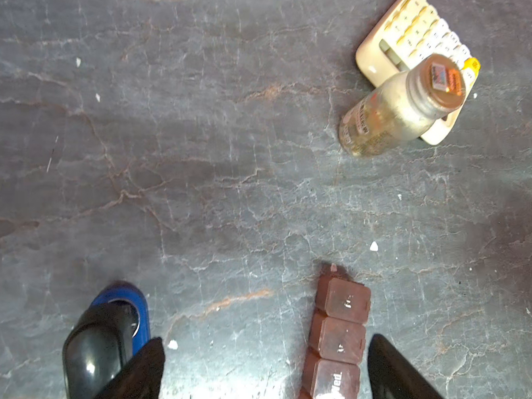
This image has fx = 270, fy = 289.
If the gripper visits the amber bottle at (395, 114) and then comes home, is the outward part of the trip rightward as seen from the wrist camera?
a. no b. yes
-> b
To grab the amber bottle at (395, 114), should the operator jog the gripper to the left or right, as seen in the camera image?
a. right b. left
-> a
